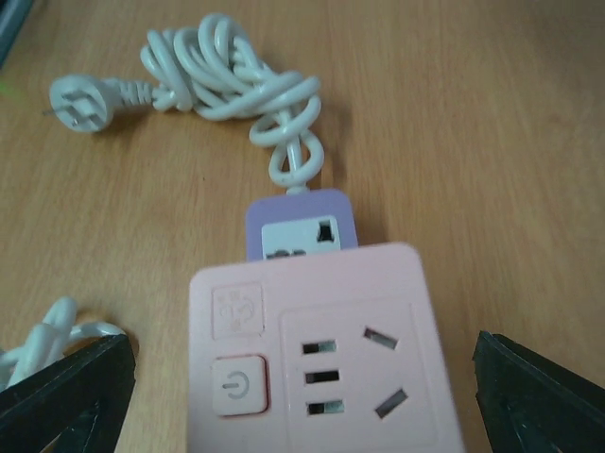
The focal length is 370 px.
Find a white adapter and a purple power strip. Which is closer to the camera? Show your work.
White adapter: at (316, 356), depth ~ 8.4 cm
Purple power strip: at (324, 202), depth ~ 16.9 cm
Compare the depths: 8.4 < 16.9
Closer to the camera: white adapter
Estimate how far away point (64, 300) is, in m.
0.171
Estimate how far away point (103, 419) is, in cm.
8.2
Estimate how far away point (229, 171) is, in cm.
21.7
